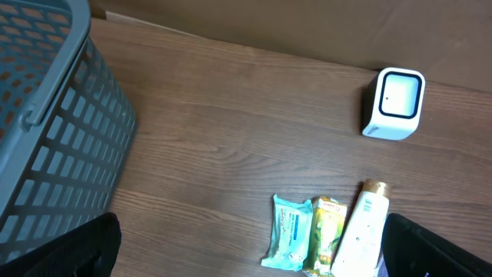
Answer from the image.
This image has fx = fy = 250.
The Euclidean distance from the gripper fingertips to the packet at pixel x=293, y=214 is 38 centimeters.
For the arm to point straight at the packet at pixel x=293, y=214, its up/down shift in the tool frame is 25 centimeters down.
